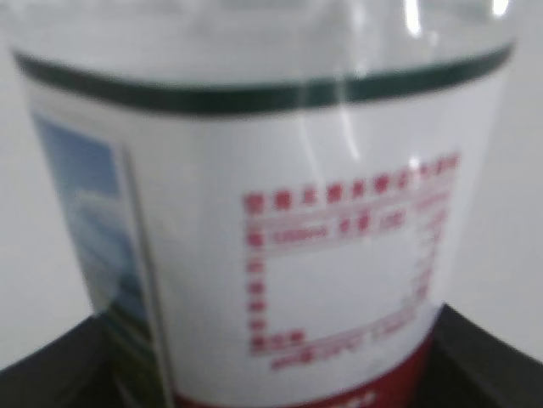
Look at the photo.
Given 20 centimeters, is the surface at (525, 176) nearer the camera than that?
no
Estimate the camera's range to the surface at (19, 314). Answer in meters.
0.356
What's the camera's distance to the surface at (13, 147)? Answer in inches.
15.0
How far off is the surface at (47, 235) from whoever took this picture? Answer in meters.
0.365
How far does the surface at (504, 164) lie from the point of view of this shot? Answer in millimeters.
307
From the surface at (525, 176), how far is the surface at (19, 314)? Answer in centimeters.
41.7
